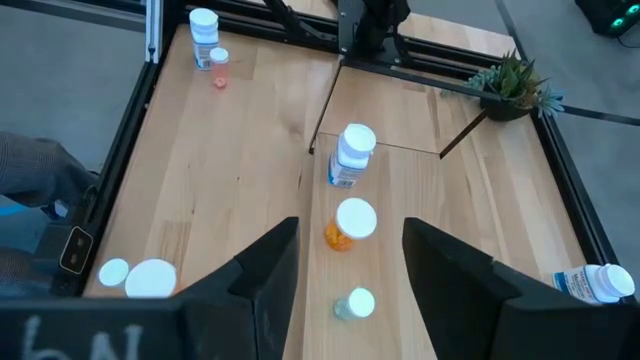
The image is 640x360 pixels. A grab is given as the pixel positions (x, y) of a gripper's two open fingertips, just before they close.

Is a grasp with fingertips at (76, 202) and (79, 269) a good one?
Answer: No

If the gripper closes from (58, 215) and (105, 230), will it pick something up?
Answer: Yes

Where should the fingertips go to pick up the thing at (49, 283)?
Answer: [[36, 231], [105, 254]]

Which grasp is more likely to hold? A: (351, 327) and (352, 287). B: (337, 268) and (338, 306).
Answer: A

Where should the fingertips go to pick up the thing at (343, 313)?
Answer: [[343, 284], [360, 330]]

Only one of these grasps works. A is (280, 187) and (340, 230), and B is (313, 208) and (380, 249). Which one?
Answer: B

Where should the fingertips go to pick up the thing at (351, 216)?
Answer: [[327, 207], [370, 246]]

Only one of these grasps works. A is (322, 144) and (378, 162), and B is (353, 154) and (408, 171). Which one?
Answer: A

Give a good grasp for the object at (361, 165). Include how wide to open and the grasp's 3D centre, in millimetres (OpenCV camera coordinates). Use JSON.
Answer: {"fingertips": [[328, 150], [374, 157]], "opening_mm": 60, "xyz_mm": [41, -31, 401]}

